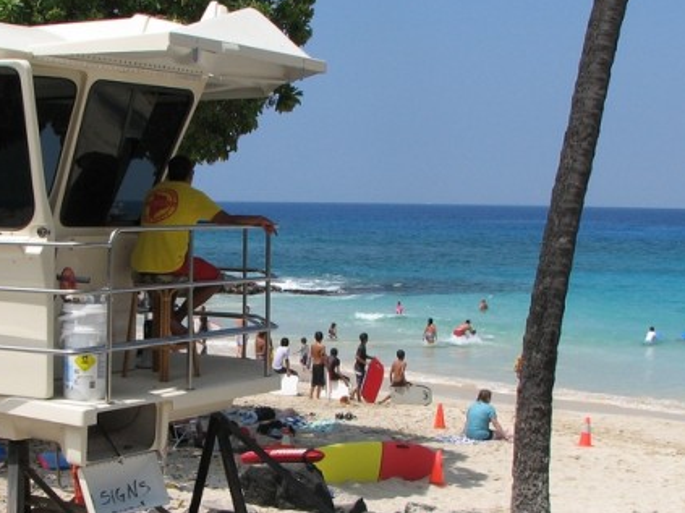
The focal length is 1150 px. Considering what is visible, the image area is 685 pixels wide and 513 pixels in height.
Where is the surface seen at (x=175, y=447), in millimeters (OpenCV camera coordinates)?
(-2559, 2937, 17471)

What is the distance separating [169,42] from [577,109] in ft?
13.1

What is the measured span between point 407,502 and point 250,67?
27.7ft

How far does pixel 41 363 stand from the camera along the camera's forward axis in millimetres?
7538

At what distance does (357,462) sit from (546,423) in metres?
7.10

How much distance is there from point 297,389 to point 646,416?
8.46m

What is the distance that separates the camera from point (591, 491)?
1732 cm

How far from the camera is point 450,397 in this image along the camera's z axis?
98.5ft

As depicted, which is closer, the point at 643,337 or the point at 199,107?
the point at 199,107

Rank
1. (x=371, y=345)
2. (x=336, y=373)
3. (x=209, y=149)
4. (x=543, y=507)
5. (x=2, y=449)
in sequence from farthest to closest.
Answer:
(x=371, y=345), (x=336, y=373), (x=209, y=149), (x=2, y=449), (x=543, y=507)

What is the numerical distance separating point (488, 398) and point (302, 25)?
27.2 ft

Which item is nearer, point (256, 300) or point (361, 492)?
point (361, 492)

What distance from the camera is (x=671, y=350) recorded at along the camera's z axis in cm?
4486

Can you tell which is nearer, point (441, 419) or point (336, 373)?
point (441, 419)

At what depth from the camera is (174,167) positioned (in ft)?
29.4

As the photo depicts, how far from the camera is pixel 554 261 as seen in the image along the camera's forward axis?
9.69 m

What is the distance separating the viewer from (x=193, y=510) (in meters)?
10.9

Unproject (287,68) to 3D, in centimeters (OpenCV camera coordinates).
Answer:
(-42, -141, 872)

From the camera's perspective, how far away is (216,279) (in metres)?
8.76

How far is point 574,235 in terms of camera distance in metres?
9.48

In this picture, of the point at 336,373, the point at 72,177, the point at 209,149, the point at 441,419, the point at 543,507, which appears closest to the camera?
the point at 72,177

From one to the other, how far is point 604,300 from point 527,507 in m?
60.3

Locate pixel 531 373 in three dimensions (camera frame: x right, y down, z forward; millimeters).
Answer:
(1562, 970, 9686)
